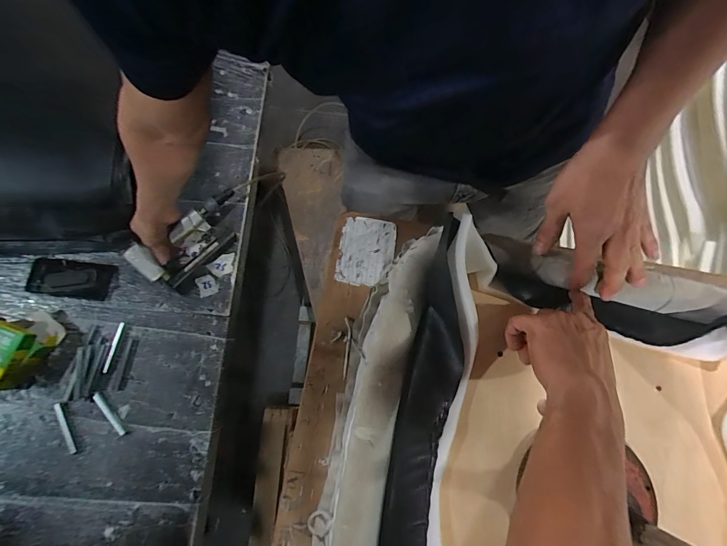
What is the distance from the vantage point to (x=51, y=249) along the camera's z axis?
741 millimetres

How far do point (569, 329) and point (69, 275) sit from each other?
0.894 meters

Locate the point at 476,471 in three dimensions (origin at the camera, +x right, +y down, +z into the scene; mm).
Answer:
(123, 216, 385)

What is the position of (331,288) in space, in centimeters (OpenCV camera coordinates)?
(-4.3, 2.1, 47.9)

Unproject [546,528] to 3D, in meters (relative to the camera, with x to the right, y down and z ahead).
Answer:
(0.113, 0.158, 0.218)

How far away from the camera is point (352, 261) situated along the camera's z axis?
489 mm

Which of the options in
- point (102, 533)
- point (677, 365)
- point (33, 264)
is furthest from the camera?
point (33, 264)

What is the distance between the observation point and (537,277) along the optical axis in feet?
1.485

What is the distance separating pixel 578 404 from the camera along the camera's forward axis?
0.284m

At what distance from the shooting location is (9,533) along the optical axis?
627mm

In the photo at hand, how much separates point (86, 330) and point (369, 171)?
2.120 feet

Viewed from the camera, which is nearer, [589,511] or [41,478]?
[589,511]

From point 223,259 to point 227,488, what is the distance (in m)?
0.954

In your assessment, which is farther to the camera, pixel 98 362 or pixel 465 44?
pixel 98 362

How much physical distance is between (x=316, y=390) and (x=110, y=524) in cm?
54.4

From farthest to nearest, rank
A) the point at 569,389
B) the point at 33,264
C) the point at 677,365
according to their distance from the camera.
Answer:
the point at 33,264, the point at 677,365, the point at 569,389

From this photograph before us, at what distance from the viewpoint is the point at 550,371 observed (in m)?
0.318

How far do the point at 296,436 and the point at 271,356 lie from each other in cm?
104.2

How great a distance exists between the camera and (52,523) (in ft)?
2.077

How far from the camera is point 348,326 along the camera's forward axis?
460mm

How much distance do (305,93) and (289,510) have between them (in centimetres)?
168.9

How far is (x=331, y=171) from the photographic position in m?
1.380

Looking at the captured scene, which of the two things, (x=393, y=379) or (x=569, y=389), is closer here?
(x=569, y=389)
